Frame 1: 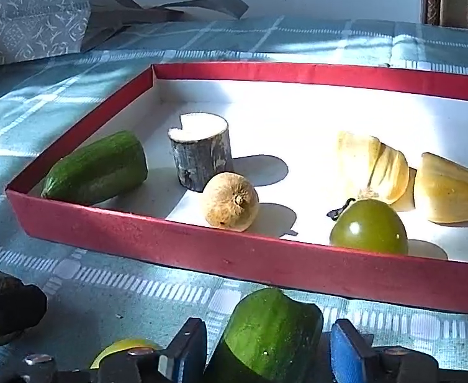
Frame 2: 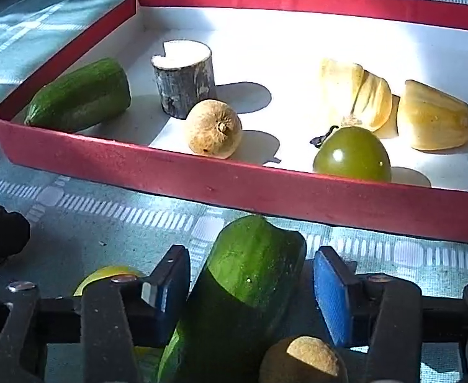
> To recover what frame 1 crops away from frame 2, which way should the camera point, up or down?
down
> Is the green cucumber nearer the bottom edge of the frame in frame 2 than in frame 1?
no
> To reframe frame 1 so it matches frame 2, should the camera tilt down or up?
down
